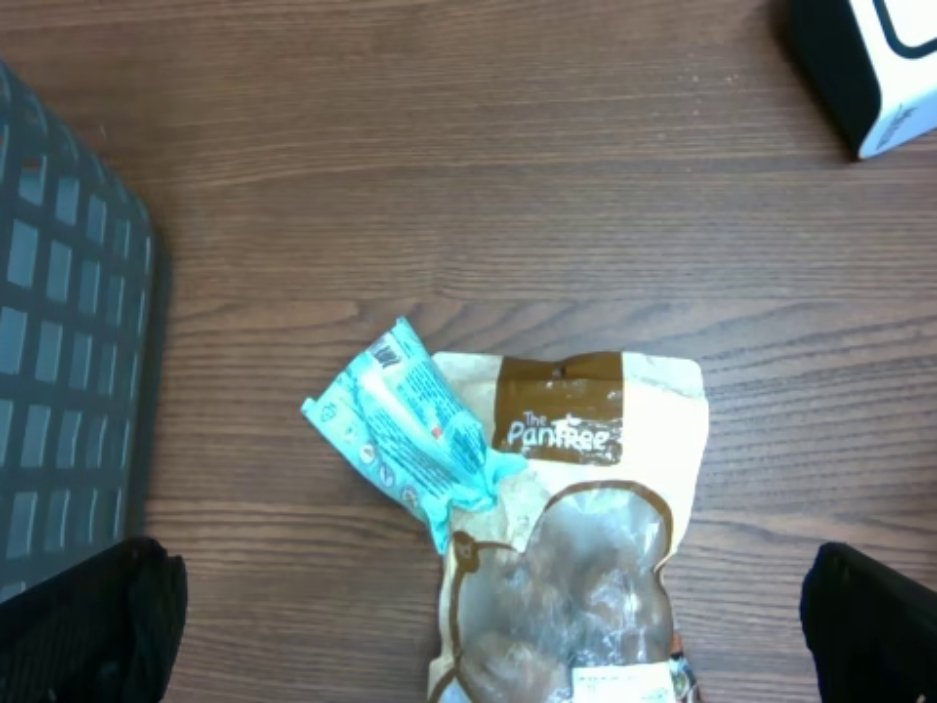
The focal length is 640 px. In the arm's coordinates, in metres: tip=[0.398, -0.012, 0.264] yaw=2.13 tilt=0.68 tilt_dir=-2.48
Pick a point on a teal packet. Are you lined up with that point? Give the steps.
Teal packet: pixel (389, 416)
Going straight down, the gripper lands at: (509, 518)
Gap right in the image ≈ -0.062 m
Gap up in the image ≈ 0.052 m
Image right, in the arm's axes = (cos(yaw), sin(yaw)) = (cos(2.13), sin(2.13)) = (-0.531, 0.848)
Image up, in the arm's axes = (-sin(yaw), cos(yaw)) = (-0.848, -0.531)
Move = gap right · image right + gap up · image up = -0.062 · (-0.531, 0.848) + 0.052 · (-0.848, -0.531) = (-0.011, -0.080) m
Target = tip + move = (0.398, -0.012) + (-0.011, -0.080) = (0.387, -0.092) m
Length of the move = √((-0.011)² + (-0.080)²) = 0.081 m
Lined up (within 0.02 m)? 0.081 ≥ 0.02, so no
